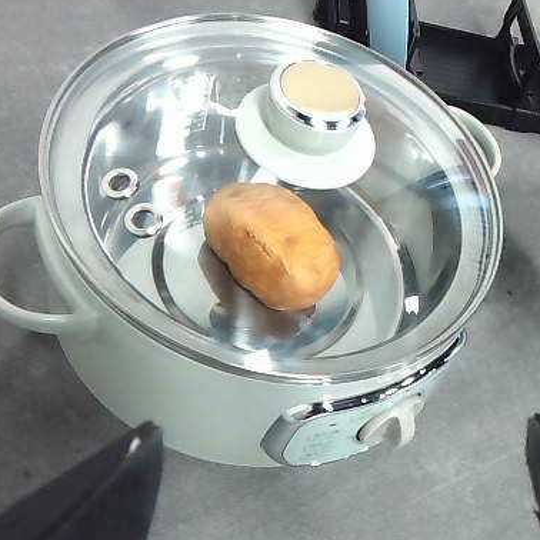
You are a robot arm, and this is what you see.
Which side edge, right or left, could the lid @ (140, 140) reach with the shorter sideways trip? Answer: left
In standard image coordinates, is the x value of the lid greater than half the image width? Answer: no
If one were laid flat on top of the other, which could completely hide the other from above, the potato or the lid? Answer: the lid
After rotating the image 180 degrees, would the potato be shown lower than the lid? Answer: no
To fill a windowsill from end to end, which would you need a greater number of, the potato or the lid? Answer: the potato
